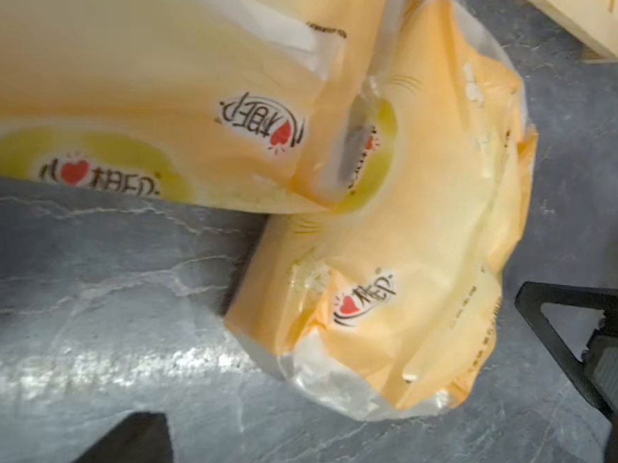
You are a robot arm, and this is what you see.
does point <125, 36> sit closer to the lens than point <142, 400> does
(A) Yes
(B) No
(A)
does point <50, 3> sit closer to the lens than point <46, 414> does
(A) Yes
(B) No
(A)
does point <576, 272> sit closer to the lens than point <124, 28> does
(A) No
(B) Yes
(A)
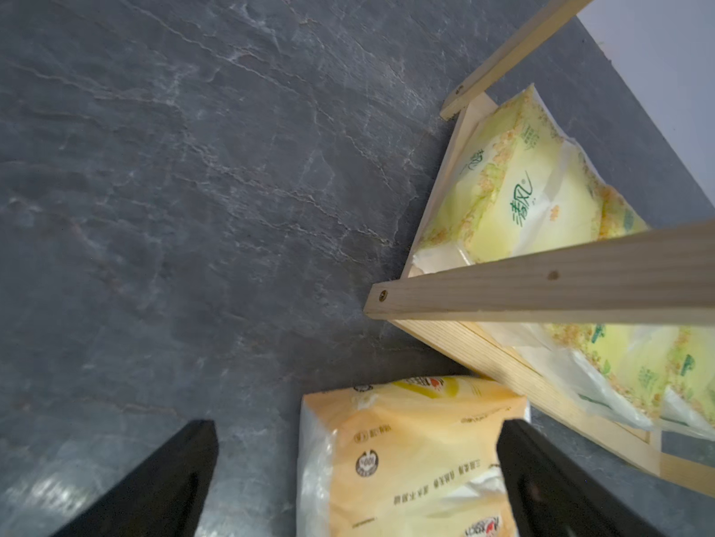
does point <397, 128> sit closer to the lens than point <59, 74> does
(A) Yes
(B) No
(B)
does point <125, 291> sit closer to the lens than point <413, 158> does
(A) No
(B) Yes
(B)
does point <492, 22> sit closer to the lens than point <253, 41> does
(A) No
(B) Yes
(A)
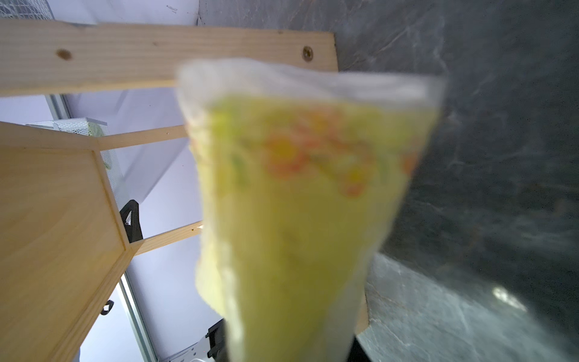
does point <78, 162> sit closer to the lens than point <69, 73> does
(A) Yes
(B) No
(B)
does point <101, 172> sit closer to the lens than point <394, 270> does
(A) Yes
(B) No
(B)
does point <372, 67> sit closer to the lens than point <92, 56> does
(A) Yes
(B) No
(B)
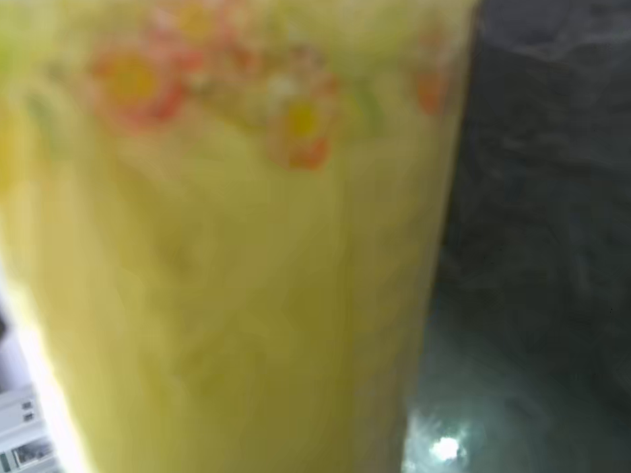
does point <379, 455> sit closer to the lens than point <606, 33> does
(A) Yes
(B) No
(B)
